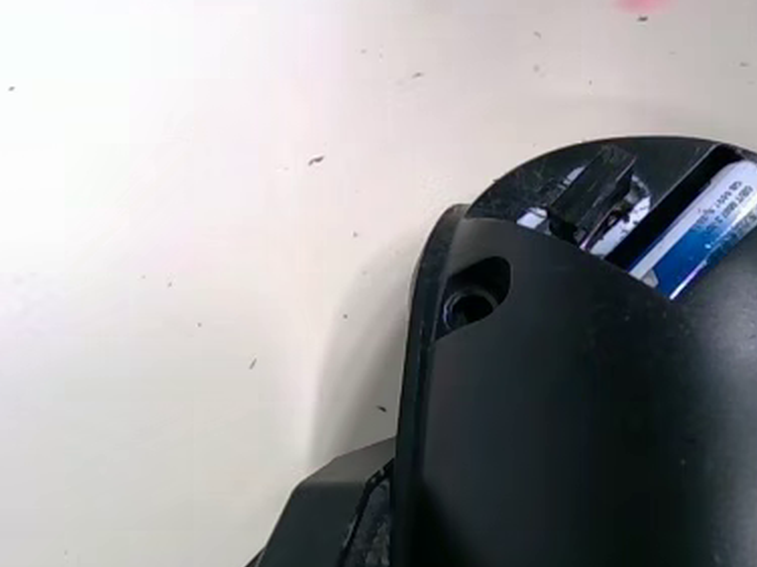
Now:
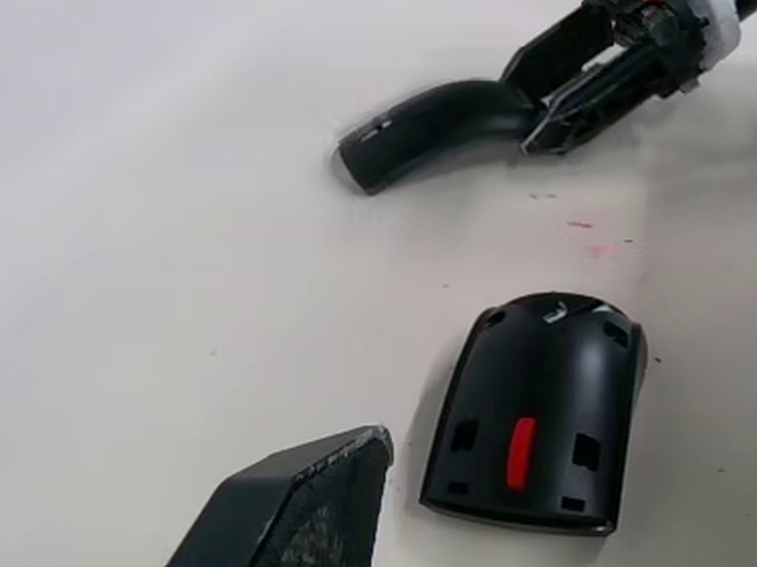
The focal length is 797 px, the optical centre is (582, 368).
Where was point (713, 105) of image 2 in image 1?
out of view
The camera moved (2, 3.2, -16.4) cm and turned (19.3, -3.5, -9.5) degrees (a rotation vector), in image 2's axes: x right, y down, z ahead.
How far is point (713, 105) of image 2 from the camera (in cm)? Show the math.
In image 1: out of view, so can't triangulate
Depth ≈ 43.5 cm
